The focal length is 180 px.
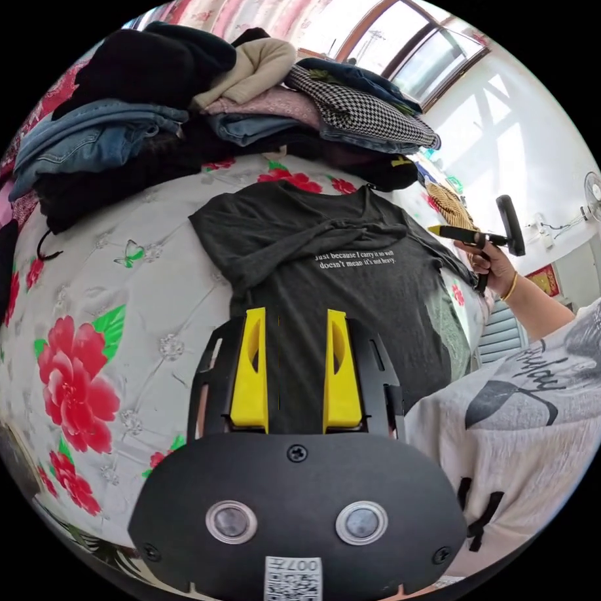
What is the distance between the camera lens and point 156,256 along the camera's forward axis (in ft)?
0.770

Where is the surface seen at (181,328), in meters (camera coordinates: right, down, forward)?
(-0.161, 0.036, 0.218)

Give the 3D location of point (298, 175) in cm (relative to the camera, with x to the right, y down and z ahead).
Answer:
(-0.6, -32.2, 41.7)

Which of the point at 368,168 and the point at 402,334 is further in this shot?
the point at 368,168

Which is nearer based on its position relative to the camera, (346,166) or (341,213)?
(341,213)

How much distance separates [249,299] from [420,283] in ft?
1.358

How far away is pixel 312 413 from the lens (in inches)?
9.09

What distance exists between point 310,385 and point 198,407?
20.6cm

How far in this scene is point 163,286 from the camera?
0.742ft

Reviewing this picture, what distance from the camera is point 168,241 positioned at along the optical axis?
250 mm

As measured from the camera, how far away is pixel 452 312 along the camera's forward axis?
0.433 metres

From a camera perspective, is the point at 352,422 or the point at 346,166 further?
the point at 346,166

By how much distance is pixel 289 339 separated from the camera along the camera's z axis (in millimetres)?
260

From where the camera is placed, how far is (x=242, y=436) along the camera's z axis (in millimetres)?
47

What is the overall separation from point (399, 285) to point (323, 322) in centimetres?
22.2

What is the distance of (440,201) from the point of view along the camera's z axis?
29.98 inches

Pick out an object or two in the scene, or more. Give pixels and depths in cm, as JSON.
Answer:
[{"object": "flowered bedspread", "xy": [149, 298], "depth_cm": 21.3}, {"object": "gray long sleeve", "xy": [370, 304], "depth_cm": 33.3}]

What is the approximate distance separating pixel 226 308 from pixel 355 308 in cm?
21.3
